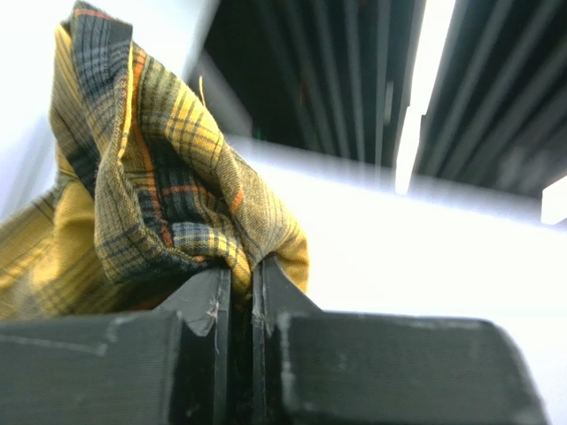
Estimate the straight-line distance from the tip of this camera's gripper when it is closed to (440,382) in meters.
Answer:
0.120

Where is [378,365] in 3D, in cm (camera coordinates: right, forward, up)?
(0.8, 3.3, -1.3)

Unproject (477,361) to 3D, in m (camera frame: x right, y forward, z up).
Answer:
(0.016, 0.034, -0.013)

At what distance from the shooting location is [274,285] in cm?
10.2

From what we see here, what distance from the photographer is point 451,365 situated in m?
0.033

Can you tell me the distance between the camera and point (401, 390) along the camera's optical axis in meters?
0.032

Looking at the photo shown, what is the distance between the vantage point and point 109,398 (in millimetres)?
30

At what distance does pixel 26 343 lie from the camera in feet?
0.103

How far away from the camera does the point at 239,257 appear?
0.358 feet

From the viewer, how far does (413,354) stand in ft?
0.111

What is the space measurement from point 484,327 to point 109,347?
33mm

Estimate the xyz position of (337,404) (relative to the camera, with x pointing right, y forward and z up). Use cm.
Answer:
(0.4, 3.3, -1.6)

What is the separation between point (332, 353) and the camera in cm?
3.3

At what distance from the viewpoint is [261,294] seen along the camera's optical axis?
100 millimetres
